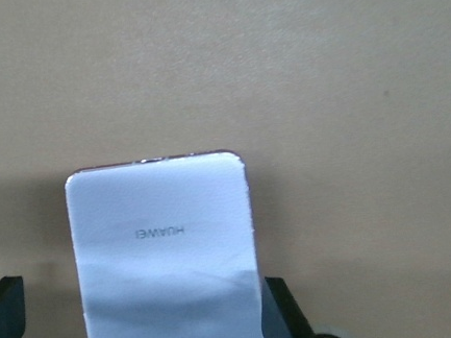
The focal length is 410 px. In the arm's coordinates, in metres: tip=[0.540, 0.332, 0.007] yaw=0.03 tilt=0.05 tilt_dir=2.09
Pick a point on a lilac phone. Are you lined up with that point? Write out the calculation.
Lilac phone: at (164, 260)
Where the gripper would land: (143, 286)
Error right in the image ≈ 0.008 m
Error up in the image ≈ 0.011 m
Image right, in the arm's axes = (cos(yaw), sin(yaw)) = (cos(0.03), sin(0.03)) = (1.000, 0.030)
Image up, in the arm's axes = (-sin(yaw), cos(yaw)) = (-0.030, 1.000)
Move = error right * image right + error up * image up = 0.008 * (1.000, 0.030) + 0.011 * (-0.030, 1.000) = (0.008, 0.011) m
Target = tip + move = (0.540, 0.332) + (0.008, 0.011) = (0.548, 0.343) m
Distance to move = sqrt(0.008^2 + 0.011^2) = 0.014 m
Lined up (within 0.02 m)? 0.014 < 0.02, so yes
